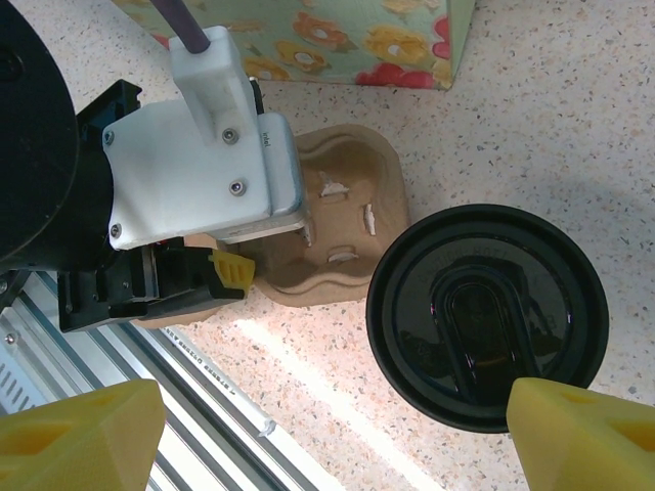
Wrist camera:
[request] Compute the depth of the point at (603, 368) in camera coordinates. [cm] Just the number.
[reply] 21.7
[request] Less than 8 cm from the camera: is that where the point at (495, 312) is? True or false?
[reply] false
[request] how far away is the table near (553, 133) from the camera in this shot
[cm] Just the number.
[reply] 24.1
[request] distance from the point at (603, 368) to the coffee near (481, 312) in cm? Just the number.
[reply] 12.6
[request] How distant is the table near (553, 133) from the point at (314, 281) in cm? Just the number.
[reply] 17.0
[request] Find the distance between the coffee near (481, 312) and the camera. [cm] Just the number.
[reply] 14.6
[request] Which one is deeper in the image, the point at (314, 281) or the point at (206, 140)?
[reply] point at (314, 281)
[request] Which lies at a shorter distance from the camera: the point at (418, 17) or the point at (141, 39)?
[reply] point at (418, 17)
